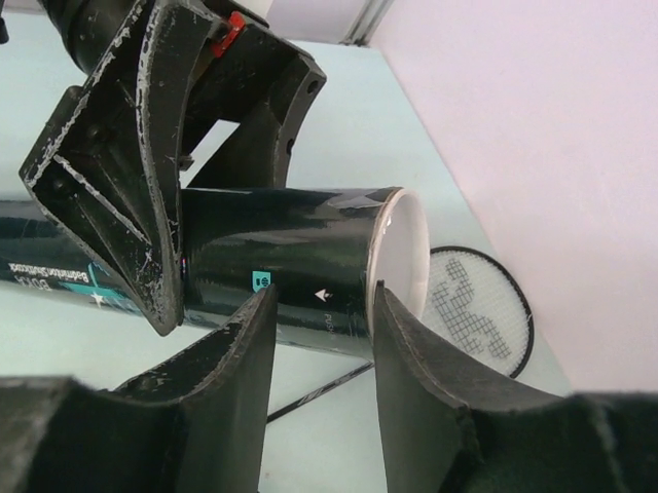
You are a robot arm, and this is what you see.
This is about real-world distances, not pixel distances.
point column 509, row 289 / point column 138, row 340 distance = 503 mm.
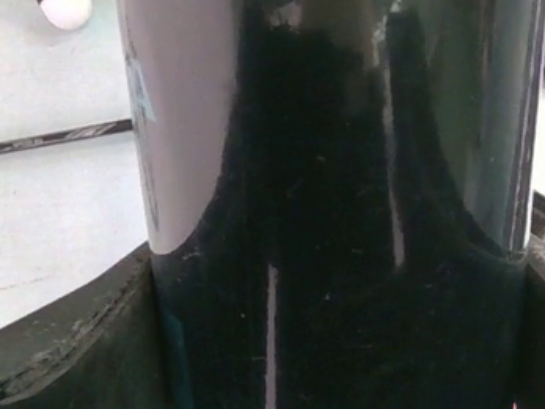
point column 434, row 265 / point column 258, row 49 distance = 36 mm.
